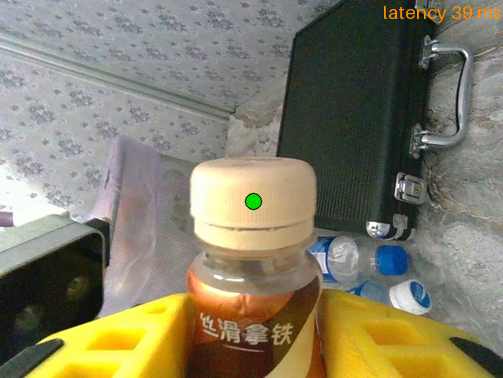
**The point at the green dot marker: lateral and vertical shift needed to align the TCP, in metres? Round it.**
The offset is 0.00 m left and 0.04 m up.

